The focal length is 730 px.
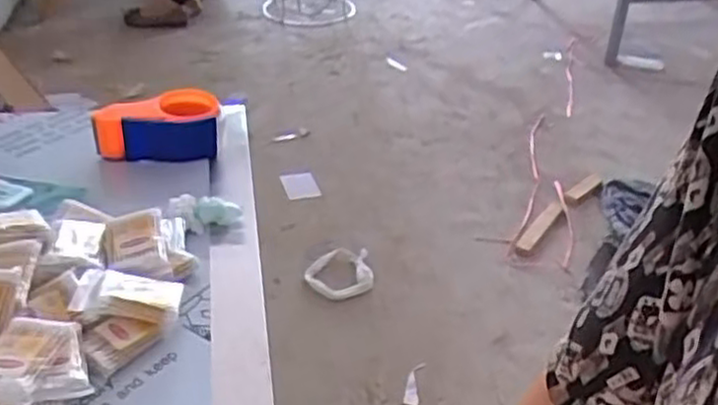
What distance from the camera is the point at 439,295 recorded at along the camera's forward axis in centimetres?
147.4

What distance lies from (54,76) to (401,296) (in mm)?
1620

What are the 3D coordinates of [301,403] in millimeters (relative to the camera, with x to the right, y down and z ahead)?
(-95, 331, 1207)

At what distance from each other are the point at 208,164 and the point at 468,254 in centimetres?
75.1

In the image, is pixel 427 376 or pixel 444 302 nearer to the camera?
pixel 427 376

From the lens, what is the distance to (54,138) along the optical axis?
103.2 centimetres

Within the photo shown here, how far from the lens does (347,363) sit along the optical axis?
1287 millimetres

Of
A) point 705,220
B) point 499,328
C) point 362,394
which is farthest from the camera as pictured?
point 499,328

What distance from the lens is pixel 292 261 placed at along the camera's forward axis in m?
1.54

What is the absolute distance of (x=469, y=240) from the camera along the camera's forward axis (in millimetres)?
1605

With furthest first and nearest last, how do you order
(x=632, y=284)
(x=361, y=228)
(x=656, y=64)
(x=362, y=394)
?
(x=656, y=64), (x=361, y=228), (x=362, y=394), (x=632, y=284)

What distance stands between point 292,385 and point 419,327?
0.28m

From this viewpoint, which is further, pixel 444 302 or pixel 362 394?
pixel 444 302

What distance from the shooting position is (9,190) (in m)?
0.85

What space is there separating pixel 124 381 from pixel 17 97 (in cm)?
193.8

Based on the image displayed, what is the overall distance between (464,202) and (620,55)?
3.419ft

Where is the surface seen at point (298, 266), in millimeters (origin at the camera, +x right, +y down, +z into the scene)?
(-125, 133, 1519)

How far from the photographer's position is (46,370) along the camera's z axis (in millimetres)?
588

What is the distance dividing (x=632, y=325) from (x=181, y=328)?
19.74 inches

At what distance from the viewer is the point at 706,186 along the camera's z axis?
242mm

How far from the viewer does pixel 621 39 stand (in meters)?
2.46

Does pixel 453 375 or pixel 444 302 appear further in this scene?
pixel 444 302

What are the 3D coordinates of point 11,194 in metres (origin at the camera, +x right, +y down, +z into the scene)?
(-0.398, -0.009, 0.842)
